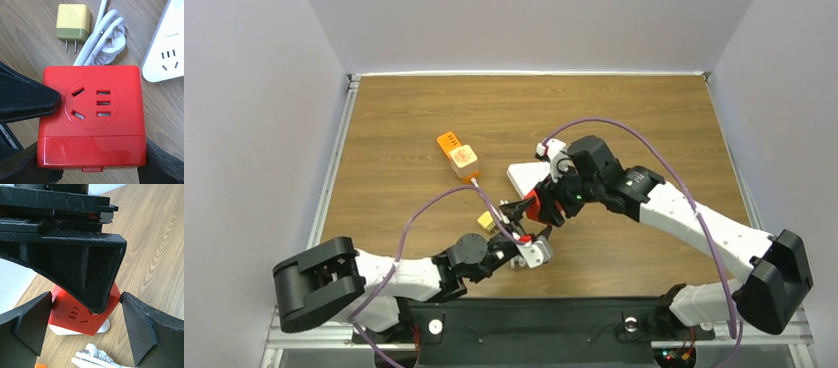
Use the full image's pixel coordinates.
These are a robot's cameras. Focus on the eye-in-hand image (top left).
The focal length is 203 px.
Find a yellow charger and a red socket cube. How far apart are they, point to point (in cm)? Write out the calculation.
Yellow charger: at (73, 23), depth ~ 27.1 cm
Red socket cube: at (92, 111), depth ~ 11.2 cm
Difference across the image ~ 12.4 cm
Depth difference = 27.1 - 11.2 = 15.9 cm
Total distance = sqrt(difference across the image**2 + depth difference**2) = sqrt(12.4**2 + 15.9**2) = 20.2 cm
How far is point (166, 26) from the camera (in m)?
0.226
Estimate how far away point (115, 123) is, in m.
0.111
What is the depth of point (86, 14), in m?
0.269
